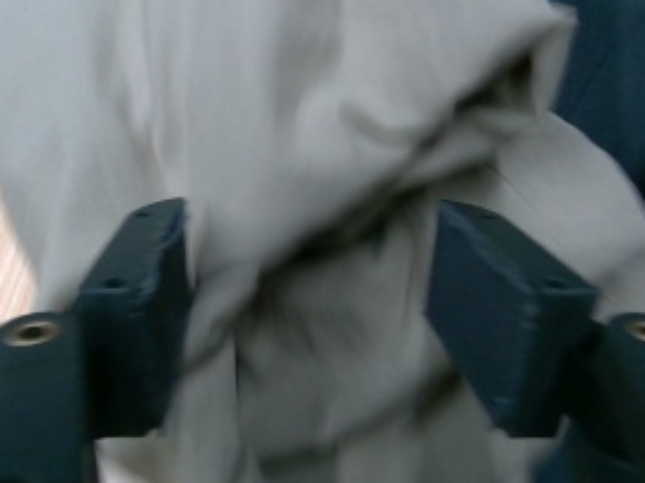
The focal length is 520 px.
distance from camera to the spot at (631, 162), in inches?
8.9
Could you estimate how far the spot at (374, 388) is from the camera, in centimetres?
10.4
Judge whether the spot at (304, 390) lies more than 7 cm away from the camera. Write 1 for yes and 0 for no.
1
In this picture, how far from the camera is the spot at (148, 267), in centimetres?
7.5
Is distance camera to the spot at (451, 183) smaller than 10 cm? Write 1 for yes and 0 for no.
0
